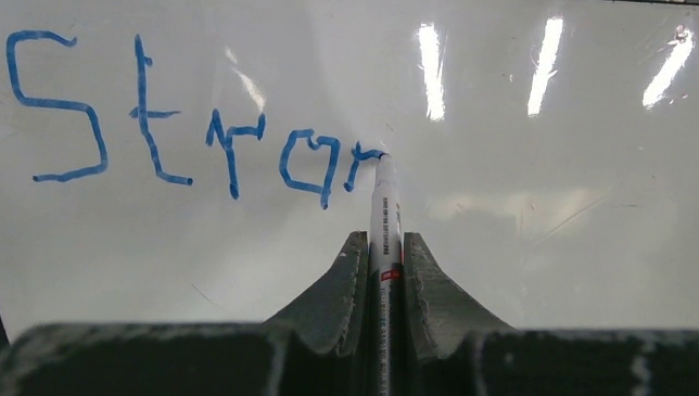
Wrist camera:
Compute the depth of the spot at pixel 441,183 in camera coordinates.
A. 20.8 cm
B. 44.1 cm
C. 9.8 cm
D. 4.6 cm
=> A
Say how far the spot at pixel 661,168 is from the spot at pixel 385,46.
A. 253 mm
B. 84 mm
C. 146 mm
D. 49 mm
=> C
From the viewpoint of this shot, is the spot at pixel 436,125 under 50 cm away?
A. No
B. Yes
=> B
